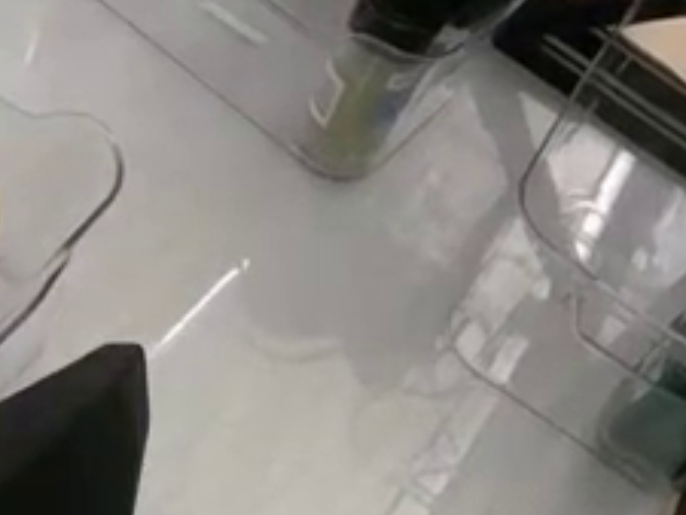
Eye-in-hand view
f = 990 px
How far away from the viewer does the spot at pixel (593, 467) sit?
Options: 1054 mm | 488 mm | 2273 mm
488 mm
As seen in the photo, which lies farther from the camera: the spot at pixel (413, 120) or the spot at pixel (92, 123)?
Options: the spot at pixel (92, 123) | the spot at pixel (413, 120)
the spot at pixel (413, 120)
Along the camera's optical axis, how much farther is the spot at pixel (443, 345) than the spot at pixel (105, 409)?
Options: 766 mm | 117 mm | 409 mm | 219 mm
409 mm
how far away is the spot at pixel (86, 428) from the camera in this shot
Options: 89 mm | 42 mm
89 mm
